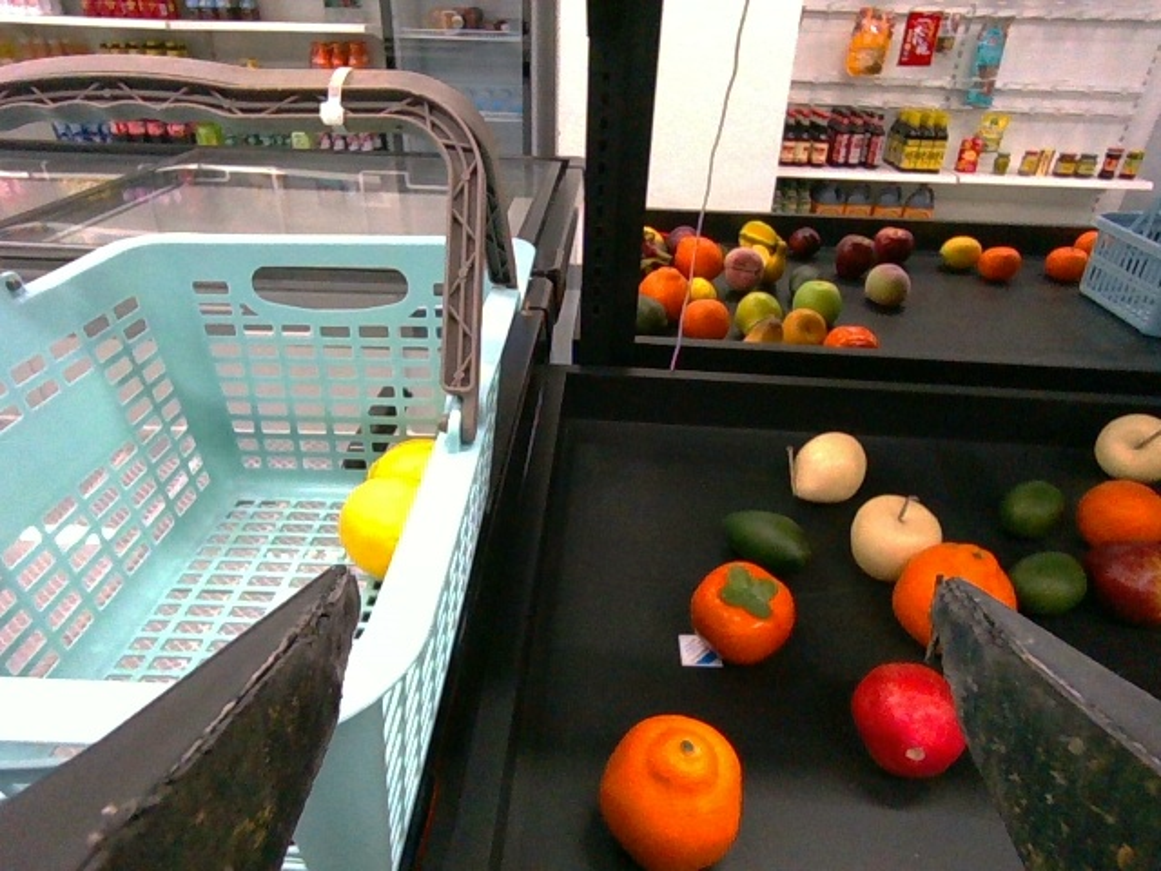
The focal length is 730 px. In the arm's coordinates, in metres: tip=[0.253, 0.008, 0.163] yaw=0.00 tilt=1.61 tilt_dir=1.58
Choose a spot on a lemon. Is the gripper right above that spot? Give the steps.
Lemon: at (378, 523)
Spot straight below the gripper: below the image
Error right in the image ≈ -0.123 m
Error up in the image ≈ 0.280 m
Image right, in the arm's axes = (cos(yaw), sin(yaw)) = (cos(0.00), sin(0.00)) = (1.000, 0.000)
Image up, in the arm's axes = (-sin(yaw), cos(yaw)) = (0.000, 1.000)
Move = error right × image right + error up × image up = -0.123 × (1.000, 0.000) + 0.280 × (0.000, 1.000) = (-0.123, 0.280) m
New position = tip + move = (0.253, 0.008) + (-0.123, 0.280) = (0.130, 0.288) m
Distance to move = √((-0.123)² + 0.280²) = 0.306 m
Lined up (within 0.02 m)? 0.306 ≥ 0.02, so no
